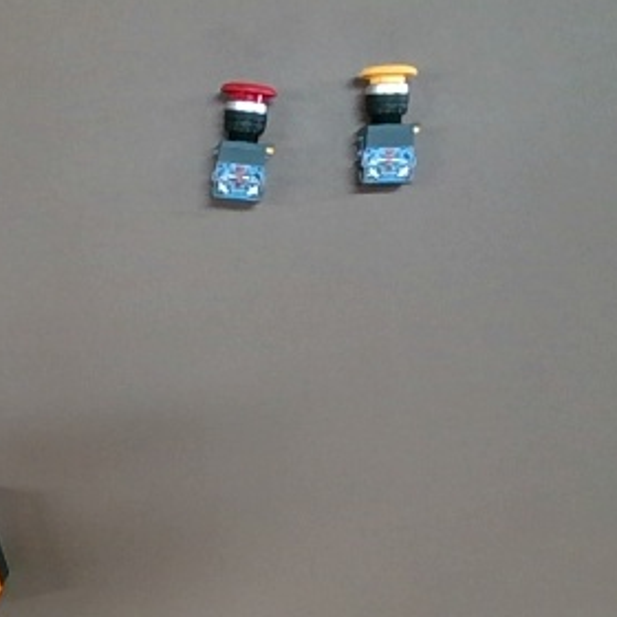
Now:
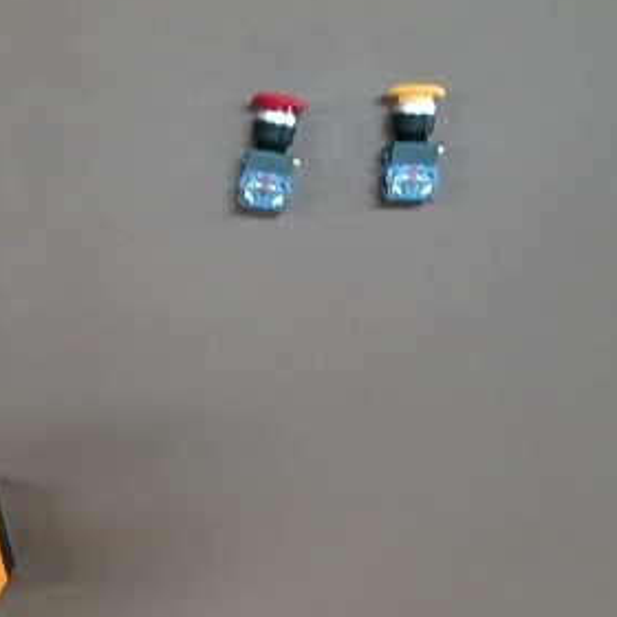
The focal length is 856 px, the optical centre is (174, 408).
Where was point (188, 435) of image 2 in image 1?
[176, 433]
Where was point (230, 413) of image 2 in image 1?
[217, 408]
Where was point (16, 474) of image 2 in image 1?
[5, 482]
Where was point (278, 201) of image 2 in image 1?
[253, 191]
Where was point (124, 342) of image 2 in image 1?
[106, 342]
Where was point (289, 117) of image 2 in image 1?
[260, 106]
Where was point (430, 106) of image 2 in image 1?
[403, 86]
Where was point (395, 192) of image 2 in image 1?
[372, 176]
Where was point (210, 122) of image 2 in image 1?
[180, 114]
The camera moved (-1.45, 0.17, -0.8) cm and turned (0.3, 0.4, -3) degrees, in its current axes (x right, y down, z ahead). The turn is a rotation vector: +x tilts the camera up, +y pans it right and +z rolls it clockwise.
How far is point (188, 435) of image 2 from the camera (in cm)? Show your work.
Match in image 1: (176, 433)
Lens distortion: small
Without the rotation = (176, 433) rotated by (-0.3, -0.4, 3) degrees = (169, 437)
Disparity in x = 169 - 188 = -19 px
Pixels from centre = 169 - 174 = -5 px
Depth = (focal length × move right - pixels from centre × move ahead) / disparity = (856 × (-1.45) - (-5) × (-0.8)) / (-19) = (-1241.2 - 4) / (-19) = -1245.2 / (-19) = 65.5 cm
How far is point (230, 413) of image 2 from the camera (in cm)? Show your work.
Match in image 1: (217, 408)
Lens distortion: small
Without the rotation = (217, 408) rotated by (-0.3, -0.4, 3) degrees = (211, 415)
Disparity in x = 211 - 230 = -19 px
Pixels from centre = 211 - 174 = 37 px
Depth = (focal length × move right - pixels from centre × move ahead) / disparity = (856 × (-1.45) - 37 × (-0.8)) / (-19) = (-1241.2 - (-29.6)) / (-19) = -1211.6 / (-19) = 63.8 cm
